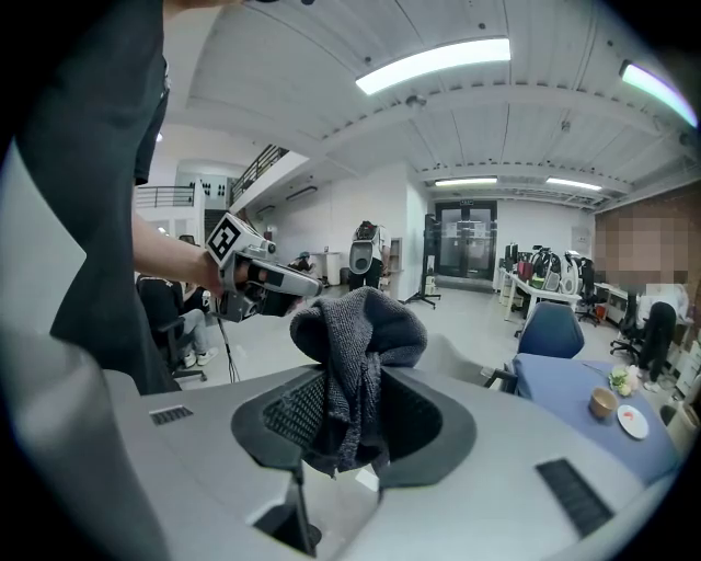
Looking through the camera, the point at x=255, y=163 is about 4.10 meters away.
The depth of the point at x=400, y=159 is 2.77 meters.
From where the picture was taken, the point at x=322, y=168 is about 3.19 meters away.
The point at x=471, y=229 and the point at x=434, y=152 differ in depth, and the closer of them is the point at x=434, y=152.
